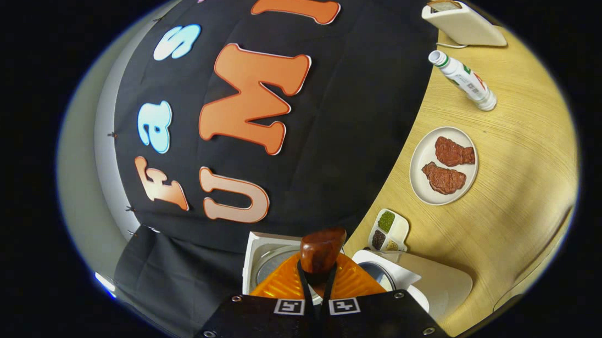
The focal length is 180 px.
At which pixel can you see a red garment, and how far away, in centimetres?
The camera can't see the red garment from here.
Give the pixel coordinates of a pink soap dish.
I can't tell, because I don't see any pink soap dish.
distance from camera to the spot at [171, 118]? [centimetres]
51.0 centimetres
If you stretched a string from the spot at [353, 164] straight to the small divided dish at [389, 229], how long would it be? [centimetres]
28.7 centimetres
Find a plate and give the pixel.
[420, 180]
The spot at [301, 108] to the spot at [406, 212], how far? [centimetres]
47.4 centimetres
